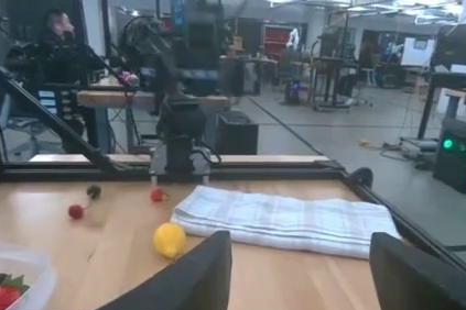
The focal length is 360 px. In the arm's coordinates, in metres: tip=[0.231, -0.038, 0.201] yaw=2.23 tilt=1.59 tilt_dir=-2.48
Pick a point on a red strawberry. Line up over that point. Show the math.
Red strawberry: pixel (4, 292)
Spot straight below the gripper: below the picture
Error right in the picture ≈ -0.250 m
Error up in the picture ≈ 0.194 m
Picture right, in the arm's axes = (cos(yaw), sin(yaw)) = (cos(2.23), sin(2.23)) = (-0.612, 0.790)
Picture up, in the arm's axes = (-sin(yaw), cos(yaw)) = (-0.790, -0.612)
Move = error right × picture right + error up × picture up = -0.250 × (-0.612, 0.790) + 0.194 × (-0.790, -0.612) = (0.000, -0.316) m
Target = tip + move = (0.231, -0.038) + (0.000, -0.316) = (0.231, -0.354) m
Distance to move = √(0.000² + (-0.316)²) = 0.316 m
Lined up before moving (within 0.02 m)? 0.316 ≥ 0.02, so no
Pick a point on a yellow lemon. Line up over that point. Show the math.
Yellow lemon: pixel (169, 235)
Spot straight below the gripper: below the picture
Error right in the picture ≈ -0.124 m
Error up in the picture ≈ 0.330 m
Picture right, in the arm's axes = (cos(yaw), sin(yaw)) = (cos(2.23), sin(2.23)) = (-0.612, 0.790)
Picture up, in the arm's axes = (-sin(yaw), cos(yaw)) = (-0.790, -0.612)
Move = error right × picture right + error up × picture up = -0.124 × (-0.612, 0.790) + 0.330 × (-0.790, -0.612) = (-0.185, -0.300) m
Target = tip + move = (0.231, -0.038) + (-0.185, -0.300) = (0.046, -0.338) m
Distance to move = √((-0.185)² + (-0.300)²) = 0.352 m
Lined up before moving (within 0.02 m)? 0.352 ≥ 0.02, so no
